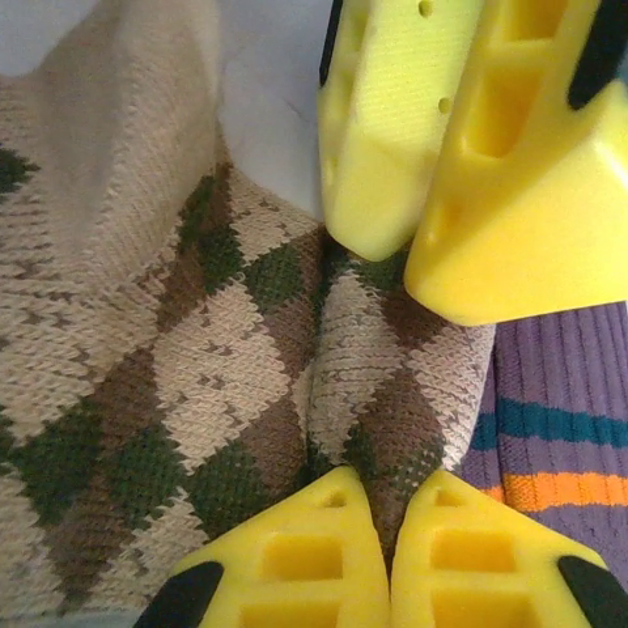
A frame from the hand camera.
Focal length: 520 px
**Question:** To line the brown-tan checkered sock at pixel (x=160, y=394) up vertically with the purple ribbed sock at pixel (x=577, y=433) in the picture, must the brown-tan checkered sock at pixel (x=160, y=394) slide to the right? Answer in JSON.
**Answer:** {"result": "yes"}

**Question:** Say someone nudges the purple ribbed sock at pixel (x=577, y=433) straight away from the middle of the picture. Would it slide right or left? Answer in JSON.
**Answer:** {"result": "right"}

